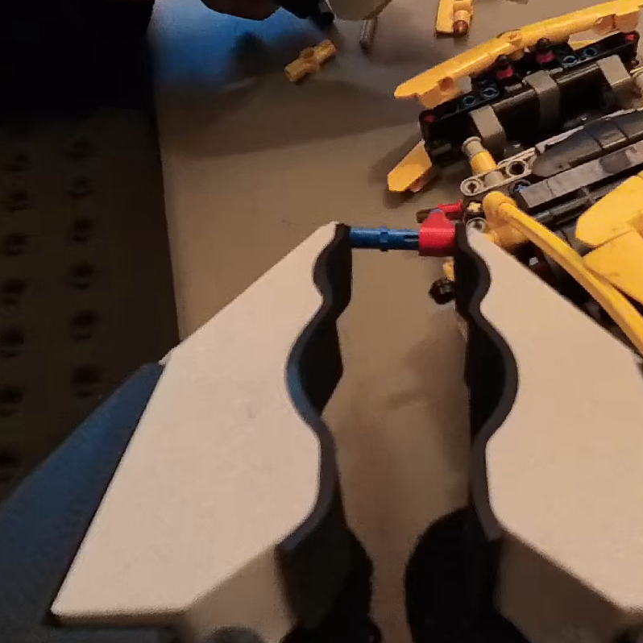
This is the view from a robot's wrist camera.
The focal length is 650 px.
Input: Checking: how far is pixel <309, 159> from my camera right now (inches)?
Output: 10.6 in.
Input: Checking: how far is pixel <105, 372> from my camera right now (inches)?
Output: 8.8 in.
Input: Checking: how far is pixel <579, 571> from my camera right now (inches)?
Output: 2.5 in.
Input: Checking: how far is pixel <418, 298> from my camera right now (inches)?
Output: 8.8 in.
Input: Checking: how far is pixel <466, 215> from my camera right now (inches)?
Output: 8.0 in.
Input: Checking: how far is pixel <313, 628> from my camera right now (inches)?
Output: 7.1 in.
